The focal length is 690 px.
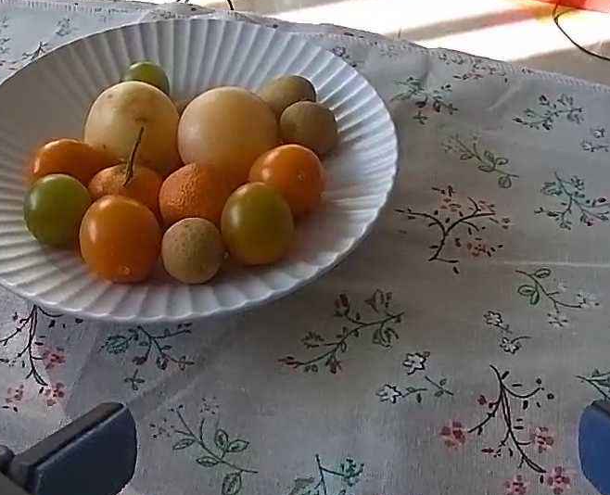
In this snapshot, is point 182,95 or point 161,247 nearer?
point 161,247

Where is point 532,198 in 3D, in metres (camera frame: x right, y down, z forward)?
(0.090, -0.020, 0.264)

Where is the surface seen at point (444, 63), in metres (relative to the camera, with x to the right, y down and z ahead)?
(0.066, -0.089, 0.319)

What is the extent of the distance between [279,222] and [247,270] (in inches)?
0.67

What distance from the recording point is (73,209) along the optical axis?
0.686 ft

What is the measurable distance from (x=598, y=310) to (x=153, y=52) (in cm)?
20.5

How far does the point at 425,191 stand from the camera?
0.857ft

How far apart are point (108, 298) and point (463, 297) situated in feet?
0.38

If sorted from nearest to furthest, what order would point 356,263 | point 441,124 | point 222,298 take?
1. point 222,298
2. point 356,263
3. point 441,124

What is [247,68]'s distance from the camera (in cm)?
28.0

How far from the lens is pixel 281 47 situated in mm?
279

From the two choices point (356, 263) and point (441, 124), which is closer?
point (356, 263)

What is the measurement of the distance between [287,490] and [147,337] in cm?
6.9

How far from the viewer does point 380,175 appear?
22.7cm

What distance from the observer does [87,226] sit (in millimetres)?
197

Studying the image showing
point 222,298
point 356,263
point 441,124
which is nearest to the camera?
point 222,298

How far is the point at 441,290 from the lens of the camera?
9.03 inches

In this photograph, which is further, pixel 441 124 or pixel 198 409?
pixel 441 124

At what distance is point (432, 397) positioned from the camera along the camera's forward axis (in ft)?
0.66

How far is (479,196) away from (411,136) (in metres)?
0.04

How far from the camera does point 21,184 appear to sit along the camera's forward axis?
230 mm

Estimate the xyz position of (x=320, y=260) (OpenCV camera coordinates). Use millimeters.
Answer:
(4, 4, 199)

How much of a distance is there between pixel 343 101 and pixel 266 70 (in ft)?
0.13
